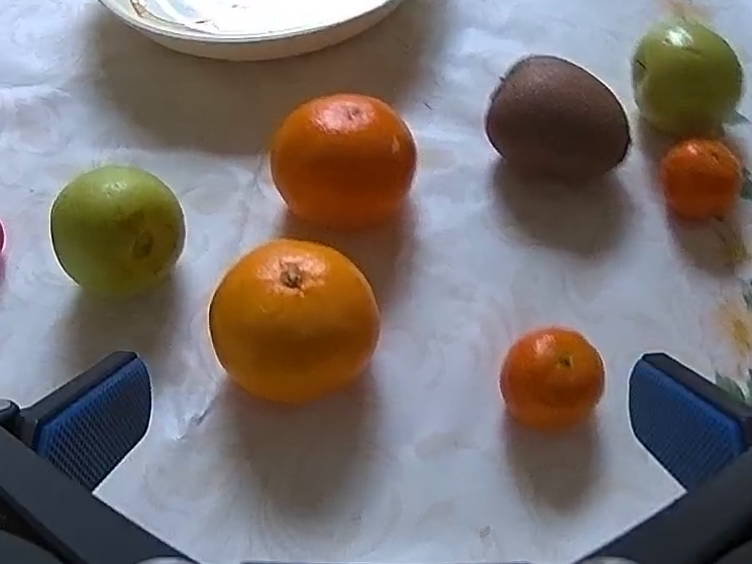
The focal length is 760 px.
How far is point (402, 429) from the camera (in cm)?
26.1
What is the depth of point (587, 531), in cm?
23.6
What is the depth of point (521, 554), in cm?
23.2
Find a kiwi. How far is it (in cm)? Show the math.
Pixel: (555, 118)
Edge pixels: (498, 84), (618, 164)
Span in pixels = sqrt((618 - 498)^2 + (164 - 84)^2) = 144 px
Actual span ≈ 6.1 cm
Depth = focal length * actual span / span in pixels = 760 * 6.1 / 144 = 32.2 cm
